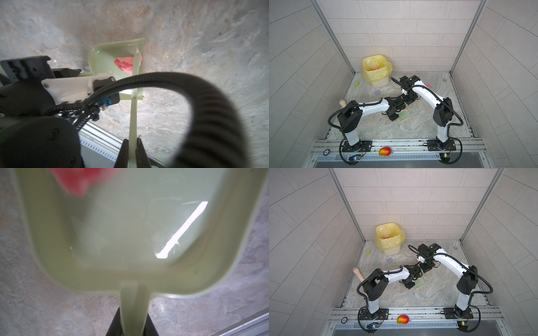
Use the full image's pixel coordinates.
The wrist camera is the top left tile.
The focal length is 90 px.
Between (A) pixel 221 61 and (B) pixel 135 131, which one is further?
(A) pixel 221 61

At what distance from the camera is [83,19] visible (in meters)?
0.190

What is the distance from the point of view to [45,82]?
122 millimetres

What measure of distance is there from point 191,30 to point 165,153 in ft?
1.126

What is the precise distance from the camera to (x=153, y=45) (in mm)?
190

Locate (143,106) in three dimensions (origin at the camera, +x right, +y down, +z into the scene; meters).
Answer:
(0.037, 0.041, 0.259)

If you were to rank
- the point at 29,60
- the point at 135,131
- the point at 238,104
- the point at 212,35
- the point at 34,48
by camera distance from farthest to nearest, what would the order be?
1. the point at 34,48
2. the point at 238,104
3. the point at 212,35
4. the point at 29,60
5. the point at 135,131

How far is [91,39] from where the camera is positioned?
0.670ft

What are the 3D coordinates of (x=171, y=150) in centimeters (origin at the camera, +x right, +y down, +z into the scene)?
(14.0, 18.7, 31.6)

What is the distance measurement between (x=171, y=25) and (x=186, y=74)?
0.161 m

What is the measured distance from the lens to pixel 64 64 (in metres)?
0.241

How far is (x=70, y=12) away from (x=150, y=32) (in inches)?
6.46

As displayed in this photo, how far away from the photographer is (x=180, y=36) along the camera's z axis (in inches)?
6.95

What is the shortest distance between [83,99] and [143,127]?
0.219 m

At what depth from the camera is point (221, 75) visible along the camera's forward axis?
0.193 meters

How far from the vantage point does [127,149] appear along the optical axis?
0.258 feet

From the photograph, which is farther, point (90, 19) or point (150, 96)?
point (150, 96)
